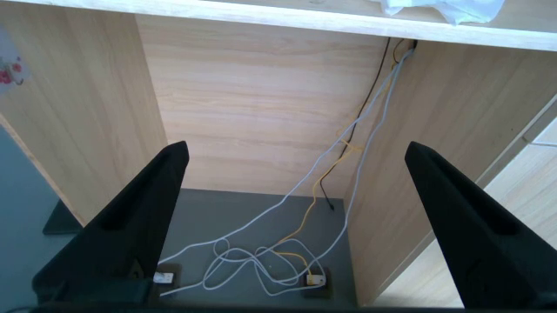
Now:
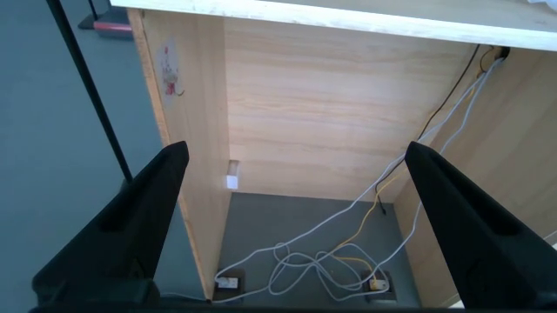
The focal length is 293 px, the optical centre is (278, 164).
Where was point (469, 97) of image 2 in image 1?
[391, 89]
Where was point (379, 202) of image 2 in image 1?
[325, 197]
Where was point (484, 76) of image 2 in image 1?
[397, 68]
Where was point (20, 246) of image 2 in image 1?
out of view
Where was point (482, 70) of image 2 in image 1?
[395, 62]
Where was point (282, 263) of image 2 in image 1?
[220, 259]
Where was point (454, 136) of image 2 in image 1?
[381, 129]
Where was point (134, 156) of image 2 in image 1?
hidden
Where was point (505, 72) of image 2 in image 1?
[414, 63]
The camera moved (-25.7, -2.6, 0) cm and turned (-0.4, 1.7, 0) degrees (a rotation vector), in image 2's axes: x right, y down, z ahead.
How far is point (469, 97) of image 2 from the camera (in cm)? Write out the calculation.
In image 1: (391, 89)
Lens distortion: small
With the camera's turn undone = (391, 89) rotated by (0.4, -1.7, 0) degrees = (381, 88)
Disparity in x = 381 - 469 = -88 px
Pixels from centre = 381 - 278 = 103 px
Depth = (focal length · move right - pixels from centre · move ahead) / disparity = (293 · (-25.7) - 103 · 0) / (-88) = (-7530.1 - 0) / (-88) = -7530.1 / (-88) = 85.6 cm
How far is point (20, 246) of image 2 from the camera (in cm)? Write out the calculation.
In image 1: out of view, so can't triangulate
Depth by eye ≈ 99.7 cm
